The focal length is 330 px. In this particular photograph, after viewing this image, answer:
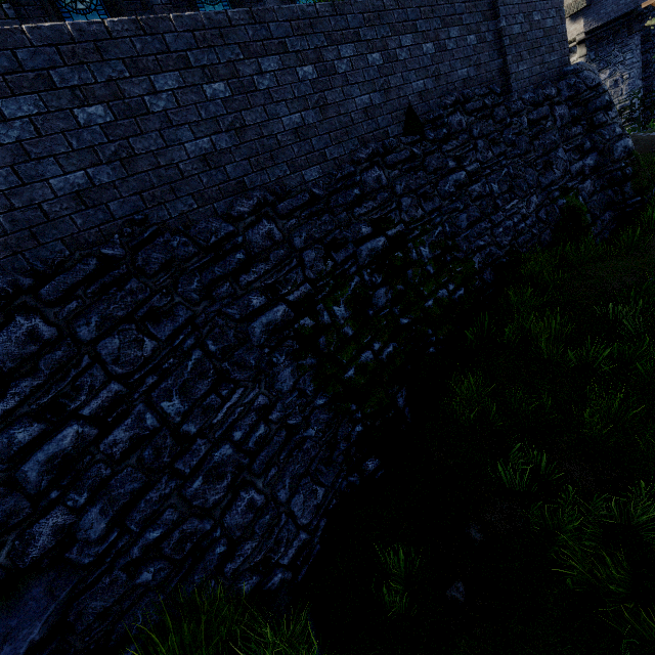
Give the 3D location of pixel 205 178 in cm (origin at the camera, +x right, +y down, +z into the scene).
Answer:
(-158, -193, 423)

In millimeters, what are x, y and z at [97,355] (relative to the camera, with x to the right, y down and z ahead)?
(-2535, 311, 3613)

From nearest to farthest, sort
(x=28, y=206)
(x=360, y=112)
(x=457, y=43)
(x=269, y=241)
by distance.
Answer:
(x=28, y=206) < (x=269, y=241) < (x=360, y=112) < (x=457, y=43)

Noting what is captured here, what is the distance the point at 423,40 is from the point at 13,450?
8.69 meters

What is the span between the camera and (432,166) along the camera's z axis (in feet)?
20.7

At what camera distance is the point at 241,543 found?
4.07 metres

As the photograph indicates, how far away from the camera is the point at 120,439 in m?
3.62

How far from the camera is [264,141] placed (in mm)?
4625

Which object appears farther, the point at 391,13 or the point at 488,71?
the point at 488,71

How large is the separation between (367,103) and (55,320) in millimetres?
5561

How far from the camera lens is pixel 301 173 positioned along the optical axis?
4988 mm

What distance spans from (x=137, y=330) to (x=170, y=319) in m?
0.37

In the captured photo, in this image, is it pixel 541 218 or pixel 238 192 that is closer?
pixel 238 192

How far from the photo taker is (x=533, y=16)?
795cm

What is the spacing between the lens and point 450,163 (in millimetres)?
6566

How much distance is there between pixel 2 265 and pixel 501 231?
8.08 metres

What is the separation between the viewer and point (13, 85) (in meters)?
3.20

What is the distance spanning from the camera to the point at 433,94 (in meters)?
6.41

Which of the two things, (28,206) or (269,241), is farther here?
(269,241)

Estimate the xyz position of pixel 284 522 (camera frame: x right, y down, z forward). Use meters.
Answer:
(-0.57, 2.57, 4.32)

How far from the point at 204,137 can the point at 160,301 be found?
2170mm

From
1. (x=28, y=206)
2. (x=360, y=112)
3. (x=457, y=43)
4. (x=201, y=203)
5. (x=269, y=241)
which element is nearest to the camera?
(x=28, y=206)

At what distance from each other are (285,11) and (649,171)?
1198cm
